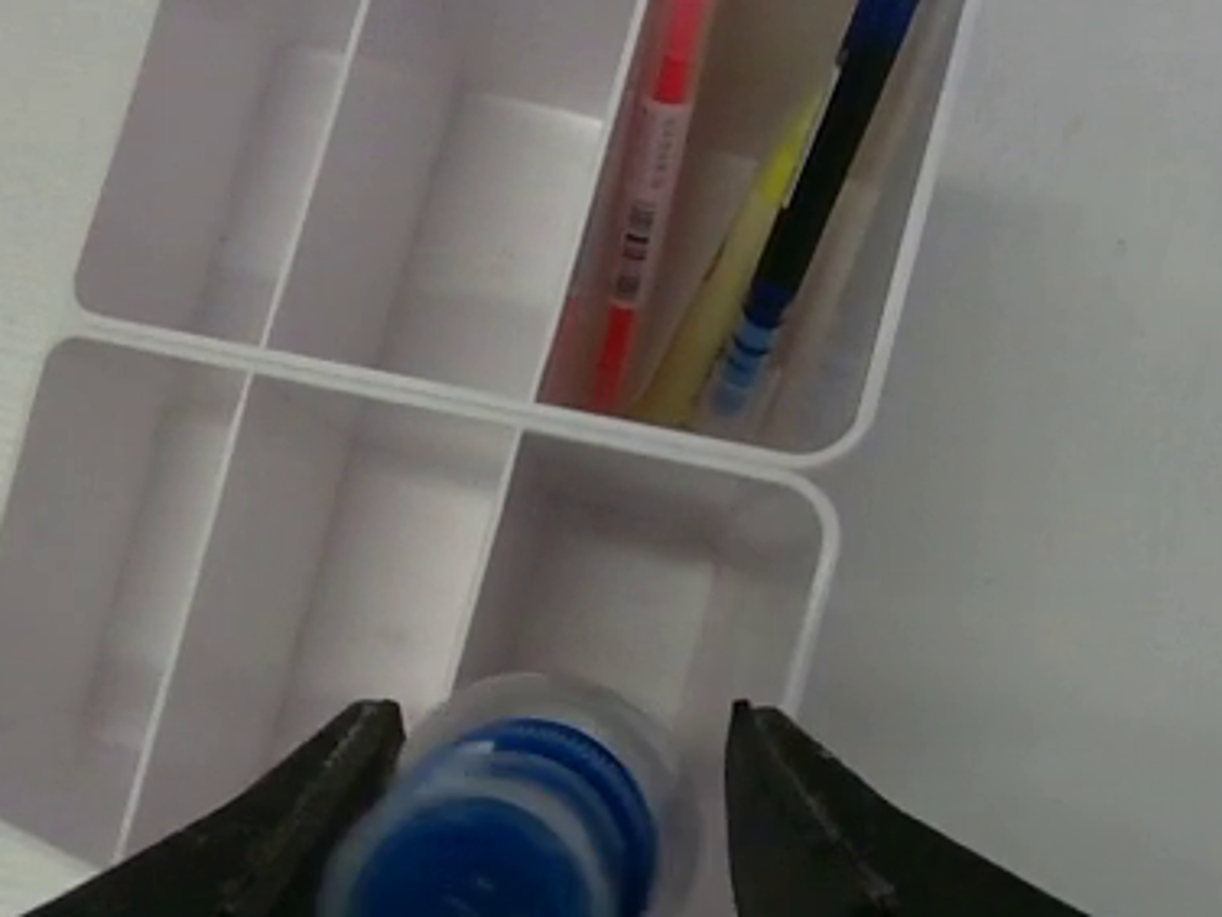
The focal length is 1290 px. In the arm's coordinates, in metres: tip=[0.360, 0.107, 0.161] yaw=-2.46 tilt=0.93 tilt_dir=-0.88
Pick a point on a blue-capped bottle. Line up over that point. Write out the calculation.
Blue-capped bottle: at (521, 866)
Spot straight below the gripper: (558, 733)
Offset right in the image: about -0.001 m
Offset up in the image: about -0.008 m
Image right, in the arm's axes = (cos(yaw), sin(yaw)) = (cos(-2.46), sin(-2.46)) = (-0.777, -0.630)
Image up, in the arm's axes = (-sin(yaw), cos(yaw)) = (0.630, -0.777)
Move = offset right * image right + offset up * image up = -0.001 * (-0.777, -0.630) + (-0.008) * (0.630, -0.777) = (-0.004, 0.007) m
Goal = tip + move = (0.360, 0.107) + (-0.004, 0.007) = (0.356, 0.114) m
Distance to move = sqrt((-0.004)^2 + 0.007^2) = 0.008 m
Lined up already (within 0.02 m)? 0.008 < 0.02, so yes
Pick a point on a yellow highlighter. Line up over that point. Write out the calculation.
Yellow highlighter: at (723, 284)
Spot straight below the gripper: (558, 733)
Offset right in the image: about 0.032 m
Offset up in the image: about 0.085 m
Image right, in the arm's axes = (cos(yaw), sin(yaw)) = (cos(-2.46), sin(-2.46)) = (-0.777, -0.630)
Image up, in the arm's axes = (-sin(yaw), cos(yaw)) = (0.630, -0.777)
Move = offset right * image right + offset up * image up = 0.032 * (-0.777, -0.630) + 0.085 * (0.630, -0.777) = (0.029, -0.086) m
Goal = tip + move = (0.360, 0.107) + (0.029, -0.086) = (0.389, 0.021) m
Distance to move = sqrt(0.029^2 + (-0.086)^2) = 0.091 m
Lined up already (within 0.02 m)? 0.091 >= 0.02, so no
